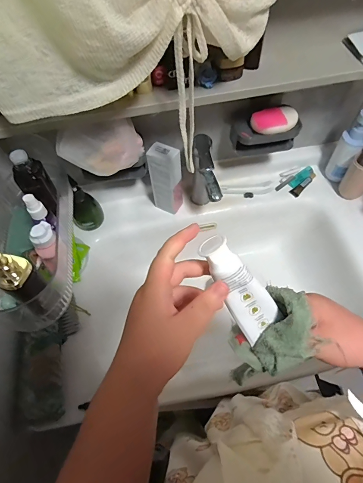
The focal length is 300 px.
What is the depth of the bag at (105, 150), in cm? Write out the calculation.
Edge pixels: (58, 155), (143, 141)
True size ~ 15.4 cm
Size in the image = sqrt((143 - 58)**2 + (155 - 141)**2) = 86 px
Distance = focal length * true size / size in the image = 300 * 15.4 / 86 = 53.7 cm
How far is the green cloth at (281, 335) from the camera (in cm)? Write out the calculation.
Edge pixels: (272, 285), (272, 376)
True size ~ 9.2 cm
Size in the image = 376 - 285 = 91 px
Distance = focal length * true size / size in the image = 300 * 9.2 / 91 = 30.3 cm
